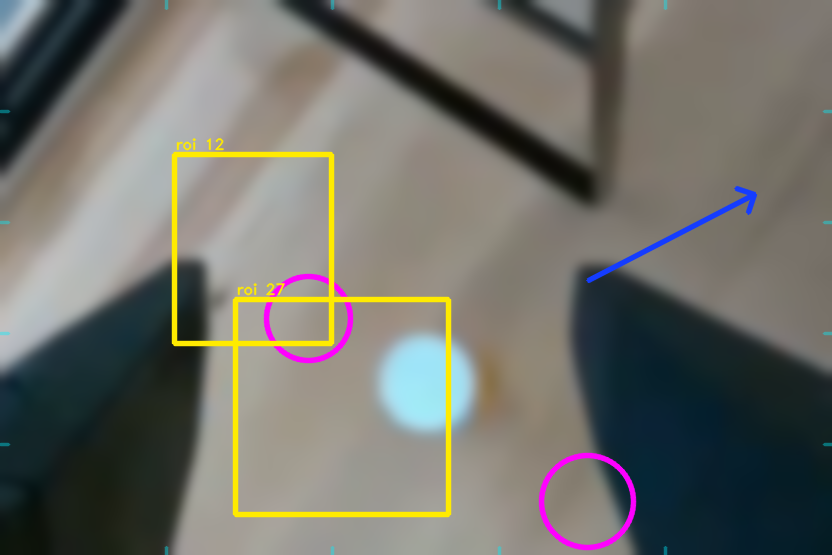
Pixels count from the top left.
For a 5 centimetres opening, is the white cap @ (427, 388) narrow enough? Yes
